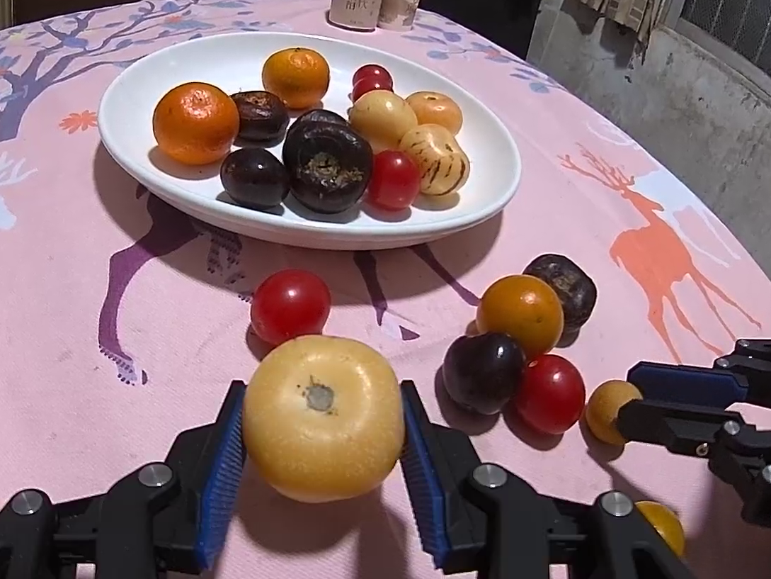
Q: Considering the location of the red tomato @ (293, 300), what displacement along the camera's left/right, up/down and forward/back would the white plate @ (226, 60) need to reach it?
A: 64 millimeters to the right; 182 millimeters down; 152 millimeters back
Q: To reach where the red tomato @ (293, 300) sits, must the round yellow fruit @ (325, 428) move closer to the camera or farther from the camera?
A: Farther
Q: To land on the round yellow fruit @ (325, 428), should the white plate @ (226, 60) move up or down on screen?
A: Down
